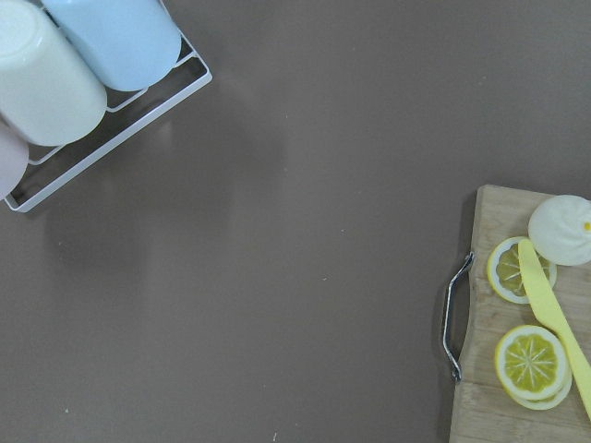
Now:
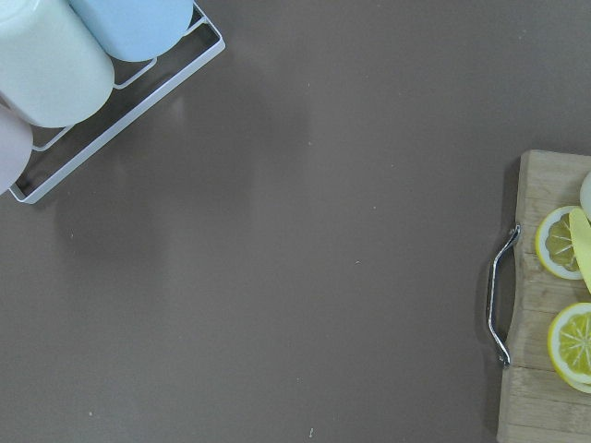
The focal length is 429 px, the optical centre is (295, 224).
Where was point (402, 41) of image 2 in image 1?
[373, 80]
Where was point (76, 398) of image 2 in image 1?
[53, 399]
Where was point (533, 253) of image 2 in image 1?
[485, 278]
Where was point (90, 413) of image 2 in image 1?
[66, 414]
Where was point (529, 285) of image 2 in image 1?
[480, 307]
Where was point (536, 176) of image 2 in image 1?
[490, 208]
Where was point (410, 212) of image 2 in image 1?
[375, 236]
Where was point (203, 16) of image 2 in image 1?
[193, 50]
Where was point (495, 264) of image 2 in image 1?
[450, 287]
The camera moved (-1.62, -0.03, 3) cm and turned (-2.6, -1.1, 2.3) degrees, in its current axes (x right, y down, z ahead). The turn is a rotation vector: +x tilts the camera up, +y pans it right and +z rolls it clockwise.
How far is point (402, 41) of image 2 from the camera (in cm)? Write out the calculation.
Match in image 1: (373, 80)
Lens distortion: small
Corrected for the turn = (373, 80) rotated by (2.6, 1.1, -2.3) degrees = (377, 54)
Disparity in x = 377 - 402 = -25 px
Pixels from centre = 377 - 295 = 82 px
Depth = (focal length * move right - pixels from centre * move ahead) / disparity = (429 * (-1.62) - 82 * 3) / (-25) = (-694.98 - 246) / (-25) = -940.98 / (-25) = 37.6 cm
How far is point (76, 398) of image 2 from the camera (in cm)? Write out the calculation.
Match in image 1: (53, 399)
Lens distortion: small
Corrected for the turn = (53, 399) rotated by (2.6, 1.1, -2.3) degrees = (74, 384)
Disparity in y = 384 - 398 = -14 px
Pixels from centre = 384 - 224 = 160 px
Depth = (focal length * move down - pixels from centre * move ahead) / disparity = (429 * (-0.03) - 160 * 3) / (-14) = (-12.87 - 480) / (-14) = -492.87 / (-14) = 35.2 cm
